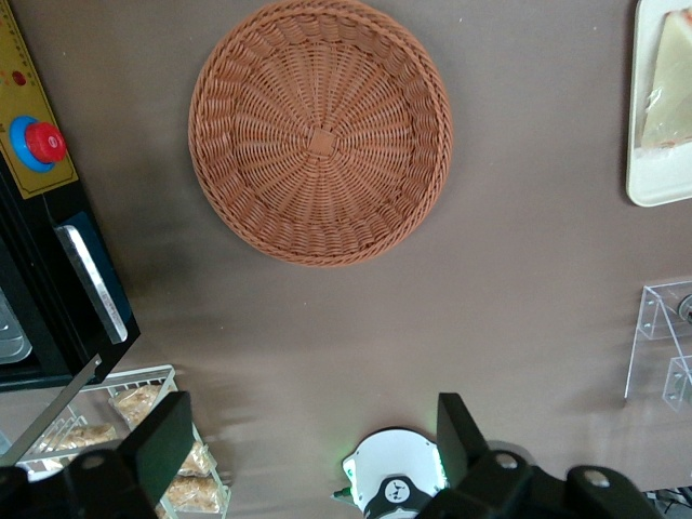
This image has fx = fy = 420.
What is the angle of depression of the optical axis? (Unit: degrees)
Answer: 64 degrees
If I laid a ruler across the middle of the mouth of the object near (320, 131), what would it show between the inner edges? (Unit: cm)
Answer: 27.4 cm
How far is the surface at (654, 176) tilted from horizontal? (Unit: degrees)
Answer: 1 degree
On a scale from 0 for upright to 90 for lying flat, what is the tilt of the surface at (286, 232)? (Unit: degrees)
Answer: 36 degrees
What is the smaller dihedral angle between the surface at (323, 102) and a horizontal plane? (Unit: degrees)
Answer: 2 degrees
